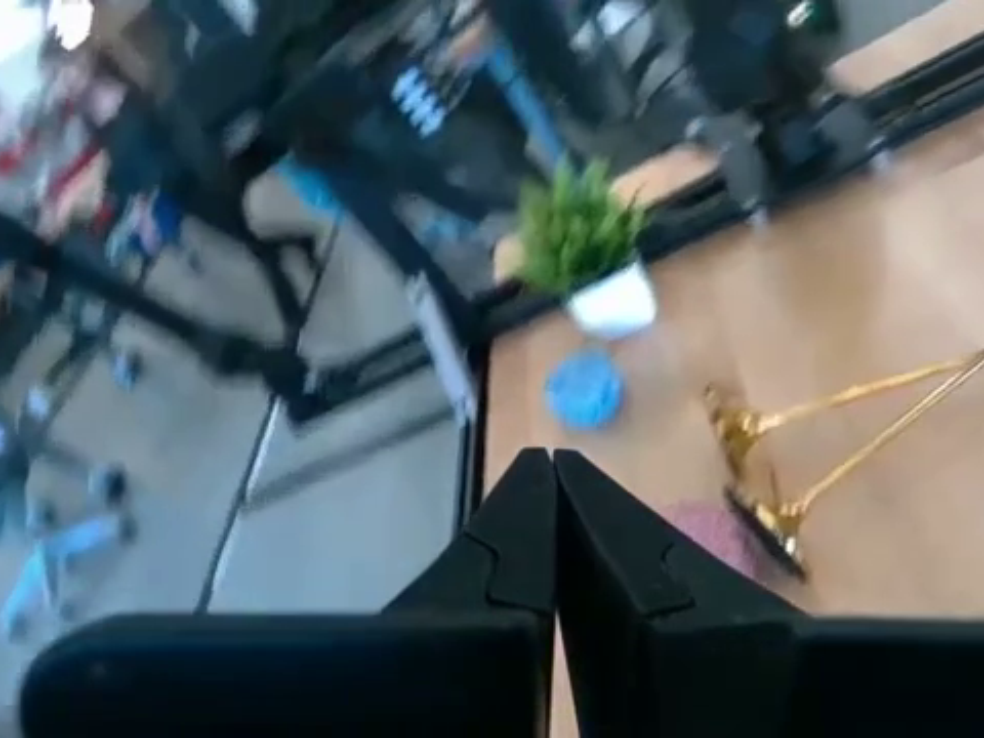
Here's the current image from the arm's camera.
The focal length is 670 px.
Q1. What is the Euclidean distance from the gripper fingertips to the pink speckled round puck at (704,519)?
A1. The fingertips are 0.321 m from the pink speckled round puck at (704,519).

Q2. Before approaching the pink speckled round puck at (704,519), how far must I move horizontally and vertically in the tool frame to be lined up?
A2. To center the pink speckled round puck at (704,519) on the tool axis, the gripper moves 0.115 m to the right and 0.172 m down.

